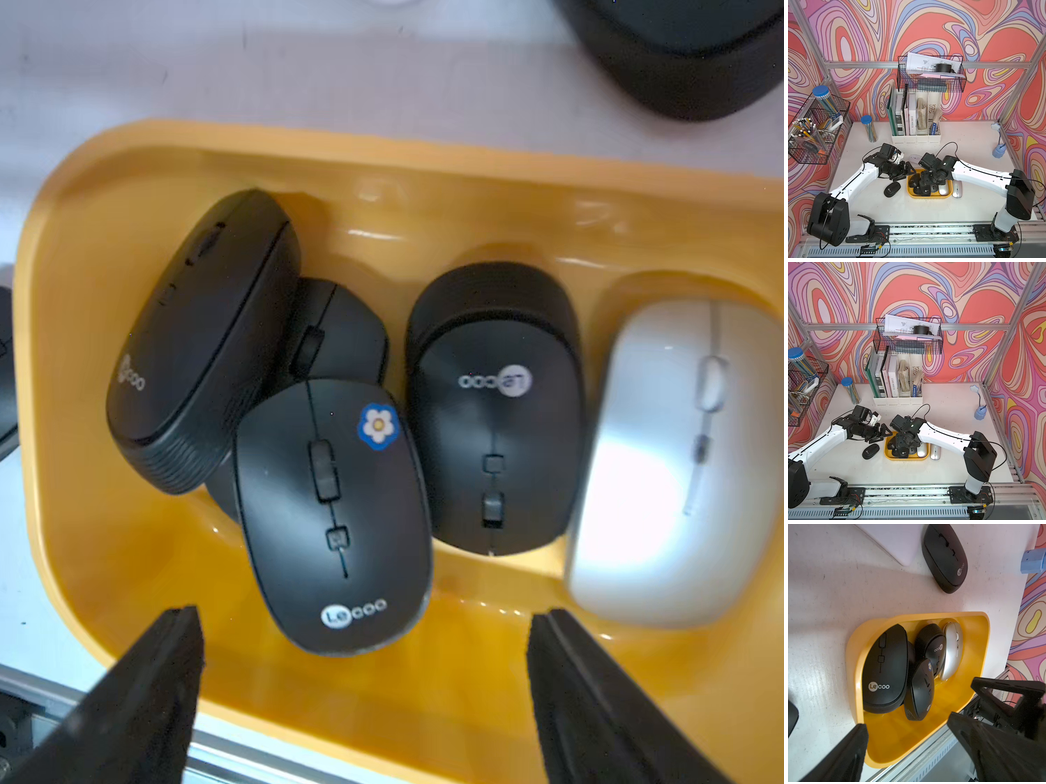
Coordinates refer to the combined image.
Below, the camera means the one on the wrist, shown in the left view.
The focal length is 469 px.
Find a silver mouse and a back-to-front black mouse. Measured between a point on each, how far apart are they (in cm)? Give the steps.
Silver mouse: pixel (684, 461), depth ≈ 14.5 cm
Back-to-front black mouse: pixel (495, 411), depth ≈ 14.8 cm
Offset across the image ≈ 6.0 cm
Depth offset = 14.8 - 14.5 = 0.3 cm
Distance = √(offset across the image² + depth offset²) = √(6.0² + 0.3²) = 6.0 cm
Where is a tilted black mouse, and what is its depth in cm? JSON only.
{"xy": [205, 338], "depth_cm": 14.1}
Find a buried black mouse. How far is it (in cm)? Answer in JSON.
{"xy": [336, 330], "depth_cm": 16.2}
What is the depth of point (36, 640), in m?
0.253
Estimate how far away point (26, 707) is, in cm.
26.2
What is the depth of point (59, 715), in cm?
26.3
